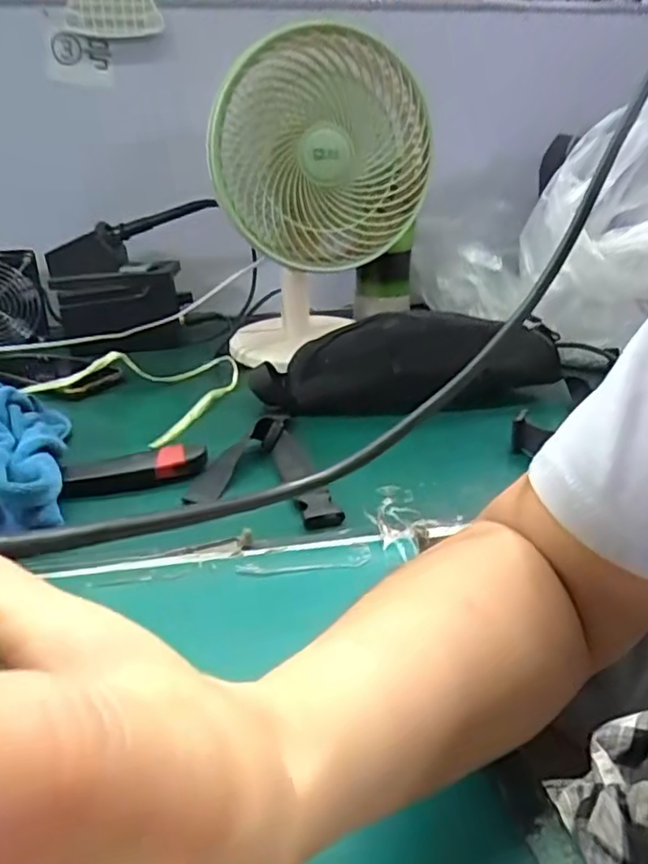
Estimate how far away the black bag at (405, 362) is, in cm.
64.6
